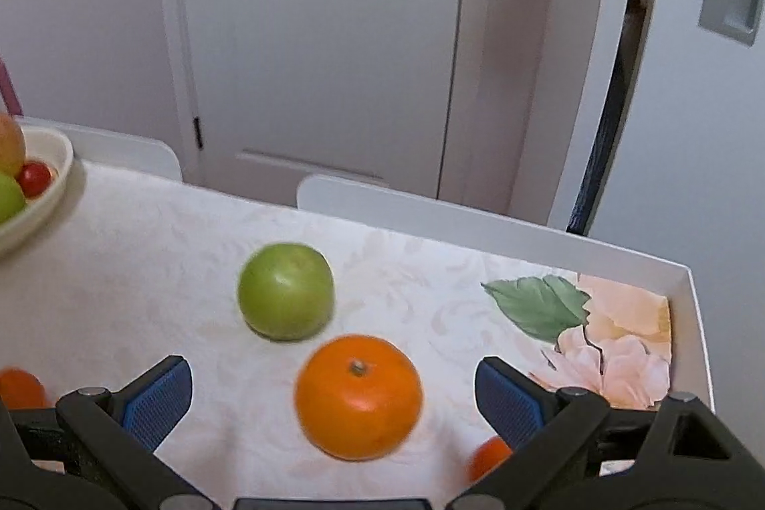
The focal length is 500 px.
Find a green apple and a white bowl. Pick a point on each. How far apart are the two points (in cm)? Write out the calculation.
Green apple: at (284, 284), depth ≈ 25.1 cm
White bowl: at (47, 146), depth ≈ 41.0 cm
Difference across the image ≈ 26.8 cm
Depth difference = 41.0 - 25.1 = 15.9 cm
Total distance = sqrt(difference across the image^2 + depth difference^2) = sqrt(26.8^2 + 15.9^2) = 31.2 cm
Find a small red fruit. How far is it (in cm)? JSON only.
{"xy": [35, 176], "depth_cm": 36.6}
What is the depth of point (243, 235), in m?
0.34
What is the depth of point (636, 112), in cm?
28.6
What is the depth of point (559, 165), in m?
0.36
